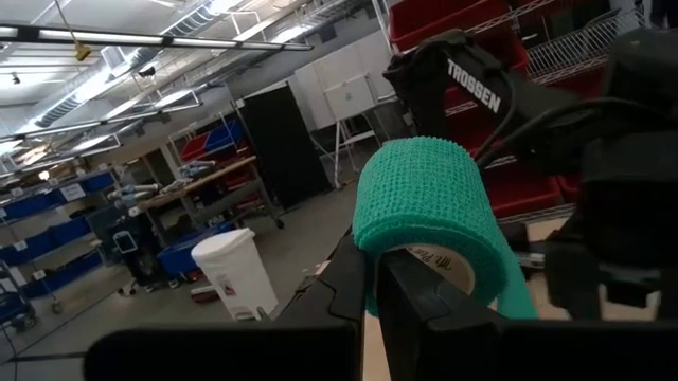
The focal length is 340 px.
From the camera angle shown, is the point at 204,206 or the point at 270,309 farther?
the point at 204,206

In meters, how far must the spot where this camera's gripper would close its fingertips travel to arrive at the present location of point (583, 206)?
0.177

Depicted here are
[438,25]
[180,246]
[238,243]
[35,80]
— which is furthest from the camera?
[35,80]

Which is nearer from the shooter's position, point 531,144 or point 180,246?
point 531,144

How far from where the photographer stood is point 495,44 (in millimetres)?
1715

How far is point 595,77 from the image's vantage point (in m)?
1.657

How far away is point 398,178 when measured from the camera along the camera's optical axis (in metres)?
0.106

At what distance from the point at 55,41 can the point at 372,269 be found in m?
3.675

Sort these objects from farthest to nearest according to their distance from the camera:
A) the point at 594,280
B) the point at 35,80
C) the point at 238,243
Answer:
the point at 35,80
the point at 238,243
the point at 594,280

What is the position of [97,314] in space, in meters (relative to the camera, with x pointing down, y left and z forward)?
(1.419, 2.840, 3.957)

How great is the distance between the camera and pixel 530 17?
1608mm

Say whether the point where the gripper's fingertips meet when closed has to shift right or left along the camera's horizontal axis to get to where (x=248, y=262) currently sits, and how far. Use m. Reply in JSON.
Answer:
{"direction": "left", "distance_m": 0.671}

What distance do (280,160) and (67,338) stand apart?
10.065 feet

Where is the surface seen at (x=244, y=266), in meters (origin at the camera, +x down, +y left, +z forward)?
(0.513, 0.684, 2.412)

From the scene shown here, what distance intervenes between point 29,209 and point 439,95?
5835 mm

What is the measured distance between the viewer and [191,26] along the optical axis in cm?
409.5

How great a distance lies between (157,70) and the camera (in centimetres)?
498.3

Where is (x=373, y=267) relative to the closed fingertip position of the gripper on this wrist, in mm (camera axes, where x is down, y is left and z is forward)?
(2, 1, -14)

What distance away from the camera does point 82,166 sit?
5354 mm

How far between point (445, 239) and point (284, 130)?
4.783m

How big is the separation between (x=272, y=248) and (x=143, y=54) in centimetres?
289.1

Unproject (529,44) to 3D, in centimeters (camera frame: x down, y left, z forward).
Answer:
(-75.7, -95.6, 172.9)

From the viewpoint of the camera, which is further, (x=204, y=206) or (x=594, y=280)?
(x=204, y=206)

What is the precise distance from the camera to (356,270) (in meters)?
0.079

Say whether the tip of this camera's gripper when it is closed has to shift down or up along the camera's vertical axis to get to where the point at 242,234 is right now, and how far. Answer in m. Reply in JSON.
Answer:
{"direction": "down", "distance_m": 0.270}

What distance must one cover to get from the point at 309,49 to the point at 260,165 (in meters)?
1.996

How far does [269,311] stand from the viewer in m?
2.571
